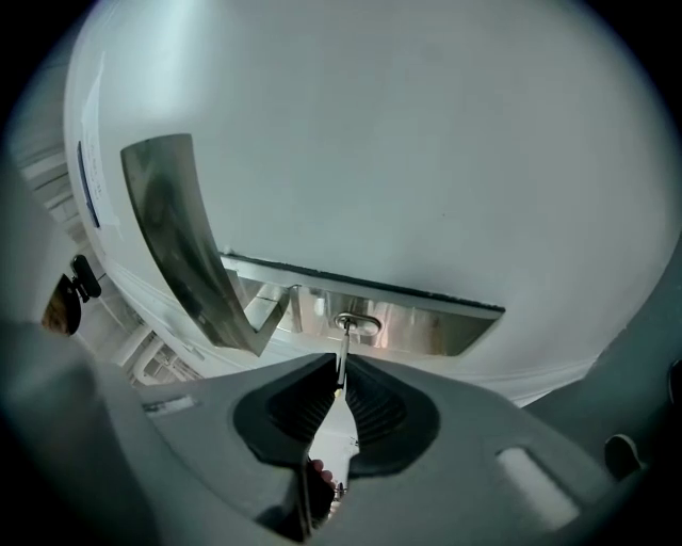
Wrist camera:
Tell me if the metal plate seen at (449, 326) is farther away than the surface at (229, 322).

Yes.

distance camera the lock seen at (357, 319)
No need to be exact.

12 cm.

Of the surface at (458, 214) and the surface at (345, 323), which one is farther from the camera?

The surface at (345, 323).

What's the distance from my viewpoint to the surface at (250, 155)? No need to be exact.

7 cm.

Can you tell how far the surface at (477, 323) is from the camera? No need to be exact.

9 cm.

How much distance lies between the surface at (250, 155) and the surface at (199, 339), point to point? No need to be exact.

32 cm.

